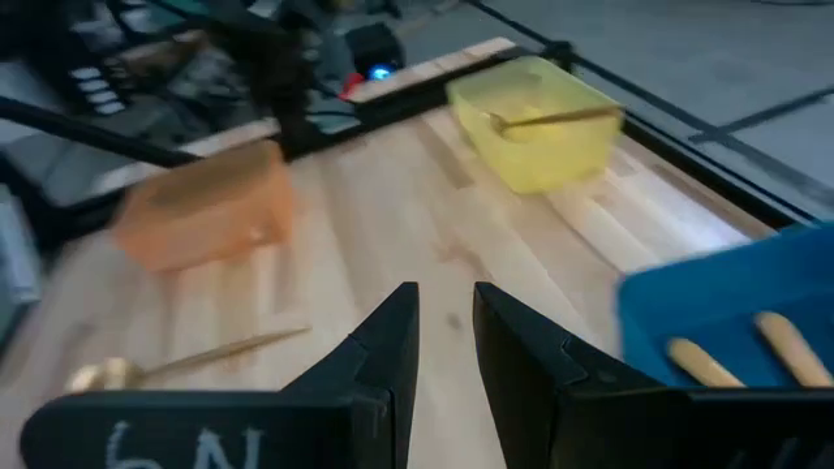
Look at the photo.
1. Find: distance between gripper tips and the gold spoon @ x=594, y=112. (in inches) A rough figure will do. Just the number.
15
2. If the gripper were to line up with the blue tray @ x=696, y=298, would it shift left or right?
right
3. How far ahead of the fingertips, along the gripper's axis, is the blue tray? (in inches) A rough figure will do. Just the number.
6
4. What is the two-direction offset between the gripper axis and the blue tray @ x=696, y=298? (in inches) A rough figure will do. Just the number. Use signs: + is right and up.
[7, -4]
